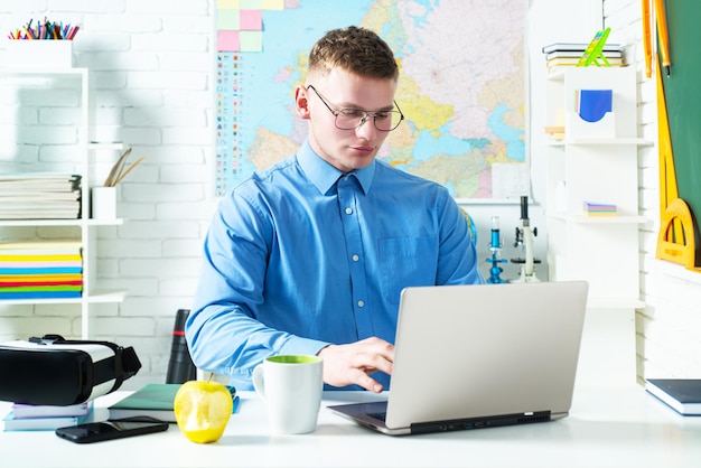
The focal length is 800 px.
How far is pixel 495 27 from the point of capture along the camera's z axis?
3566mm

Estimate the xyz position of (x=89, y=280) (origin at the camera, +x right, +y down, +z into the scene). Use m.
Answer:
(-1.09, 0.19, 3.33)

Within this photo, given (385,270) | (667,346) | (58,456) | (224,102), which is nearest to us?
(58,456)

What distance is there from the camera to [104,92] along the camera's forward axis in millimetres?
3533

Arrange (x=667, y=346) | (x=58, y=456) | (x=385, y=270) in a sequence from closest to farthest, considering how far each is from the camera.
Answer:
(x=58, y=456)
(x=385, y=270)
(x=667, y=346)

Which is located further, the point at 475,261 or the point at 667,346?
the point at 667,346

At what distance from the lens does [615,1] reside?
132 inches

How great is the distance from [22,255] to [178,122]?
0.88 m

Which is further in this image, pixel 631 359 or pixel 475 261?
pixel 631 359

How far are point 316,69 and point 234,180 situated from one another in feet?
5.92

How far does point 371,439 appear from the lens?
3.94 ft

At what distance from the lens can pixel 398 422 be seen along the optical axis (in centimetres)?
121

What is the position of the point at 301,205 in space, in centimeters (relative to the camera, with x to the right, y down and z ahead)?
(-11, -7, 187)

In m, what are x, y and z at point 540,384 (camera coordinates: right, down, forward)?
(0.31, 0.24, 1.30)

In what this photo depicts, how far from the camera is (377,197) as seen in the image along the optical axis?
1.95m

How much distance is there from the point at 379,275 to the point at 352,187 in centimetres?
23

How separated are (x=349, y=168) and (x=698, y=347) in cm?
150

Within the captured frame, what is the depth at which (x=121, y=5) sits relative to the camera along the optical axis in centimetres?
353

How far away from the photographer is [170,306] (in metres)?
3.59

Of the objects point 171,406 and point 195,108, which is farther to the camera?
point 195,108

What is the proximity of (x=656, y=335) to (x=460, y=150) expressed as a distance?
115 cm

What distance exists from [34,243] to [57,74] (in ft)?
2.31

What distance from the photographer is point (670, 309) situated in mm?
2896
